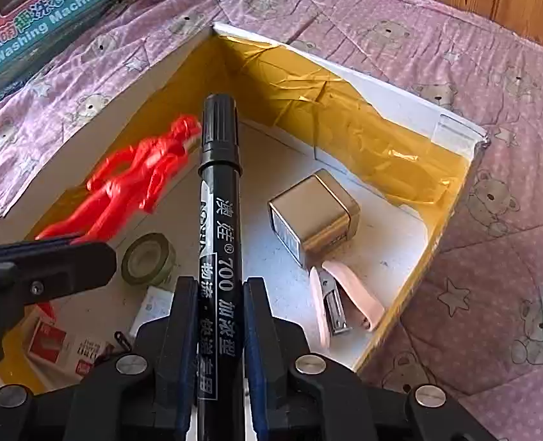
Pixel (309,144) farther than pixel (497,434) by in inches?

4.6 inches

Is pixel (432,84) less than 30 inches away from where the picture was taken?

yes

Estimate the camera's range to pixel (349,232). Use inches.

11.6 inches

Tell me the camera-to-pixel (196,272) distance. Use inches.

12.3 inches

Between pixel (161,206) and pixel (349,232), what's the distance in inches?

6.6 inches

